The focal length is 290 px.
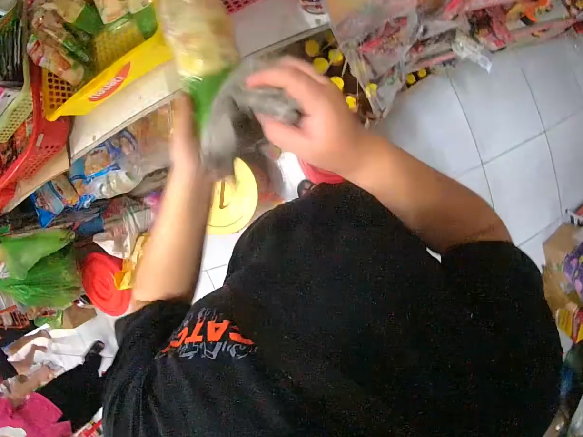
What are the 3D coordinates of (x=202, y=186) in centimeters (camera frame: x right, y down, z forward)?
(-10.1, -3.5, 32.4)

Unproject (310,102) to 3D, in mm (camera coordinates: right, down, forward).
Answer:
(16, -90, 215)

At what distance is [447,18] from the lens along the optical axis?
323mm

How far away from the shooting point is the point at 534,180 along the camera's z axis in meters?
1.30

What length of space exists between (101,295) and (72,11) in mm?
1298

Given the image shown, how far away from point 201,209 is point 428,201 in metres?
0.26

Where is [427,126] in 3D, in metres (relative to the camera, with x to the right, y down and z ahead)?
(0.672, -0.427, 1.266)

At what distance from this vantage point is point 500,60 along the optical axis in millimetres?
1072

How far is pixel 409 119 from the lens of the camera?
128.6cm

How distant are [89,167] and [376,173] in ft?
2.89

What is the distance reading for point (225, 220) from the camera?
1072mm

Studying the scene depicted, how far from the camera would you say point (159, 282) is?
0.34 m

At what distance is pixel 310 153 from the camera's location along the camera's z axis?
0.24 meters

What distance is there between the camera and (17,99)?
0.31 meters

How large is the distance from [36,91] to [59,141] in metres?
0.12

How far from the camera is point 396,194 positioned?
0.27 metres
